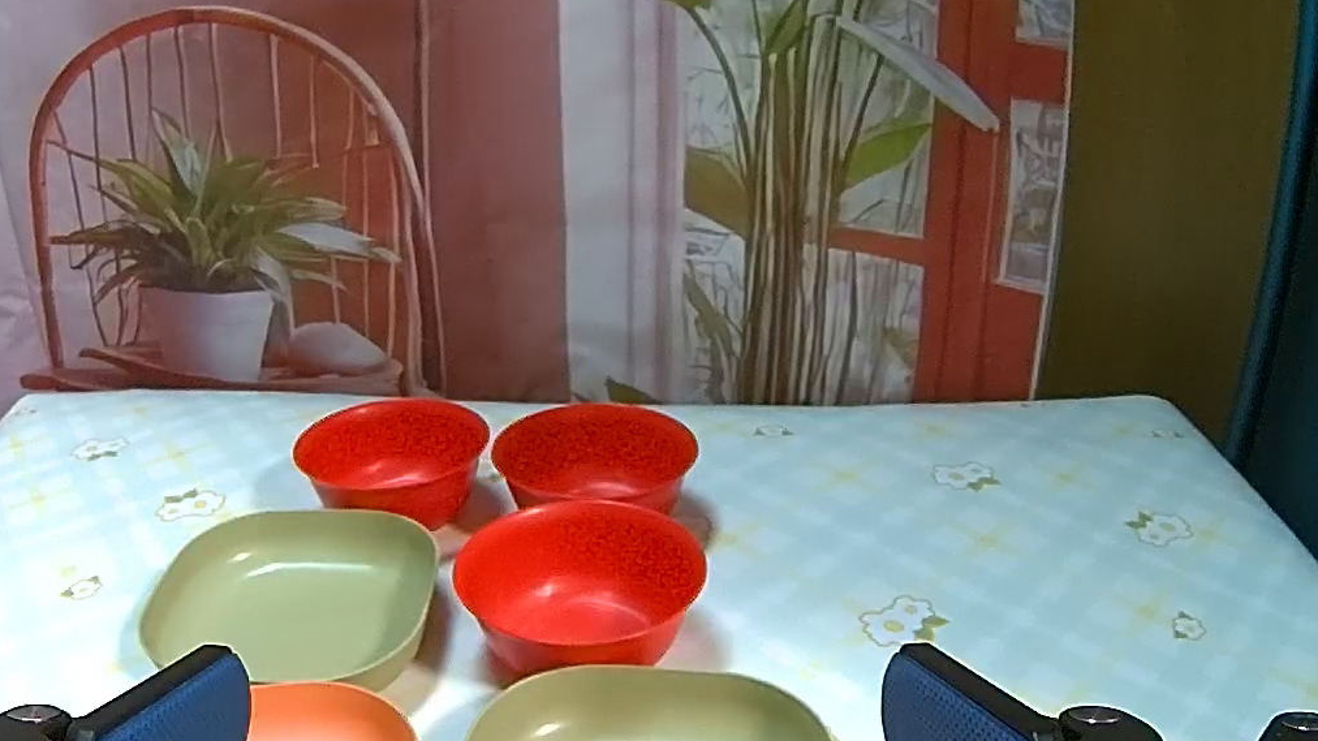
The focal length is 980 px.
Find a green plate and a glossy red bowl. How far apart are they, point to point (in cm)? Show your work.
Green plate: at (311, 597), depth ≈ 49.8 cm
Glossy red bowl: at (594, 449), depth ≈ 59.1 cm
Difference in the image plane ≈ 16.9 cm
Depth difference = 59.1 − 49.8 = 9.3 cm
Total distance = √(difference in the image plane² + depth difference²) = √(16.9² + 9.3²) = 19.3 cm
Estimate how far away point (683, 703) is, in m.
0.40
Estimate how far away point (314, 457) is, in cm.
56.5
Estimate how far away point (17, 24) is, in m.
0.73
